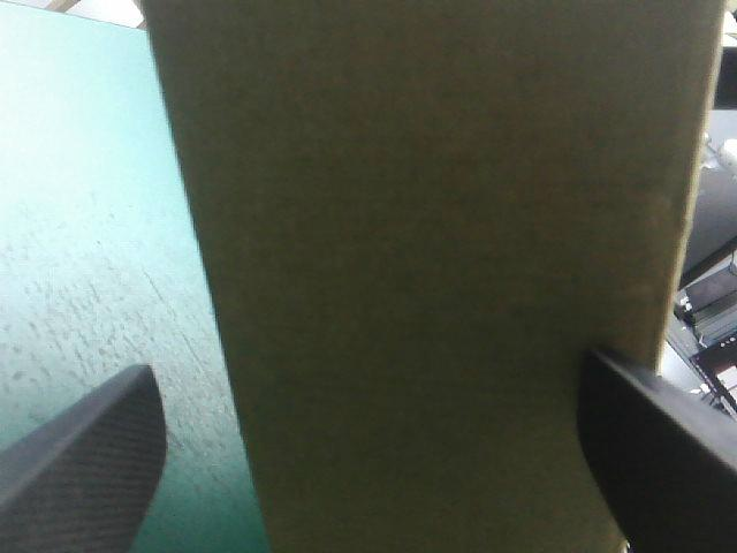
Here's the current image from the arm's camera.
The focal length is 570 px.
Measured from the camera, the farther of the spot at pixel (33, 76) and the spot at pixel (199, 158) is the spot at pixel (33, 76).
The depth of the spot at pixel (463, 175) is 10.6 cm.
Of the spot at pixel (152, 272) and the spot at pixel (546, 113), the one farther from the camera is the spot at pixel (152, 272).
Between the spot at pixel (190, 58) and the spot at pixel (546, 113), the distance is 6.3 cm.
